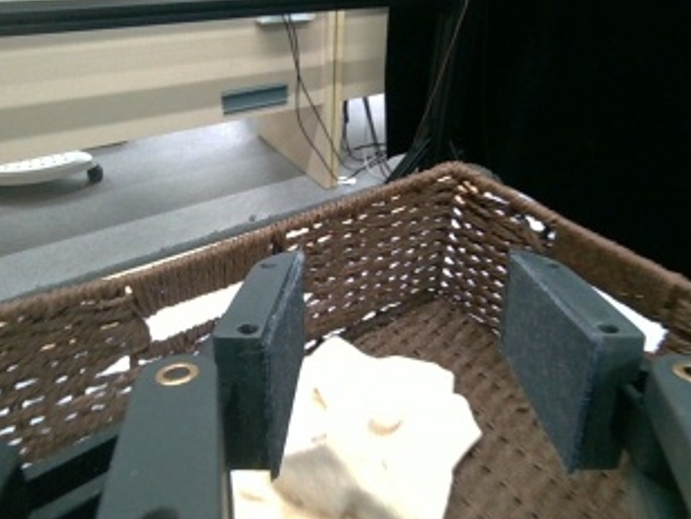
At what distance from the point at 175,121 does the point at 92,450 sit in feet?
4.81

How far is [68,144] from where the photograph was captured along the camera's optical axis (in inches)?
50.23

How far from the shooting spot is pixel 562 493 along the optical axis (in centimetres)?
27.1

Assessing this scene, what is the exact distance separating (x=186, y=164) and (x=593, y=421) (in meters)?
2.00

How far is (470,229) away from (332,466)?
0.20 metres

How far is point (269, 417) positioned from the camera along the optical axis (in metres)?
0.08

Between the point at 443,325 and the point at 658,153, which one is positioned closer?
the point at 443,325

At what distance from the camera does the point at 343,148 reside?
1.85m

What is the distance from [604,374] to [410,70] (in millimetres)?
1549

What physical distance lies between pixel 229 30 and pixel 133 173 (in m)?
0.77

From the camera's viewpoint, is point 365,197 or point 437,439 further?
point 365,197

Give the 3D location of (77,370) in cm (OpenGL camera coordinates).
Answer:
(-13.9, -5.7, -25.2)

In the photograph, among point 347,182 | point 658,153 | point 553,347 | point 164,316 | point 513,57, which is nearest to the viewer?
point 553,347

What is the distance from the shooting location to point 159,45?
126.3 centimetres

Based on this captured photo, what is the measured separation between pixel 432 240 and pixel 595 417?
0.985 feet

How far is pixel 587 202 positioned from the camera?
1.36 meters

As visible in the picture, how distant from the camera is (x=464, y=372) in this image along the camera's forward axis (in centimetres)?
34.1

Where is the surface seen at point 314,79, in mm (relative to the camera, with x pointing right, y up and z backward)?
(-99, 574, -1550)

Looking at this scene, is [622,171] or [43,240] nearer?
[622,171]

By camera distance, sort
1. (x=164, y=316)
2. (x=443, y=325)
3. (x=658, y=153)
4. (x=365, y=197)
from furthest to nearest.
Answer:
(x=658, y=153) → (x=443, y=325) → (x=365, y=197) → (x=164, y=316)

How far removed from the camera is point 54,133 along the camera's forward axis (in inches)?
48.97

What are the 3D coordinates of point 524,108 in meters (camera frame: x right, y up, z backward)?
(0.538, 0.454, -1.448)

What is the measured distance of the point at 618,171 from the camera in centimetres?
124.9
